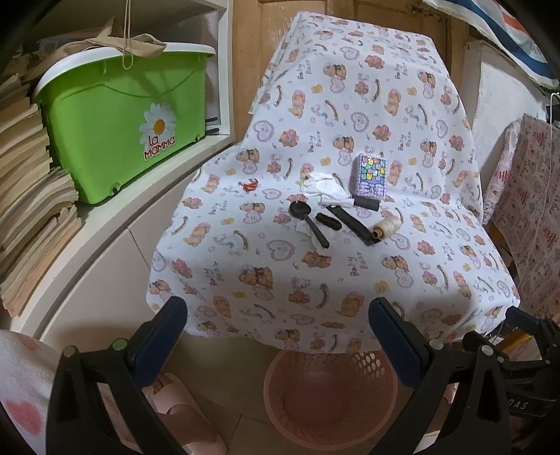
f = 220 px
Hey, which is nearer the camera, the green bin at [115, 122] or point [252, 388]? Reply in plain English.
Looking at the green bin at [115, 122] and point [252, 388], what sits nearer the lens is the green bin at [115, 122].
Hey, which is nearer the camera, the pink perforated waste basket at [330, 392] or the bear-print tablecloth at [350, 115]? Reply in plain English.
Looking at the pink perforated waste basket at [330, 392] and the bear-print tablecloth at [350, 115], what sits nearer the lens is the bear-print tablecloth.
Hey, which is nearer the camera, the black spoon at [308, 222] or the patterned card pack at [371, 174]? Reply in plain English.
Looking at the black spoon at [308, 222] and the patterned card pack at [371, 174], what sits nearer the lens is the black spoon.
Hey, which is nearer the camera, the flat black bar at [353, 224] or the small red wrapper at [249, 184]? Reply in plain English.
Looking at the flat black bar at [353, 224] and the small red wrapper at [249, 184], what sits nearer the lens is the flat black bar.
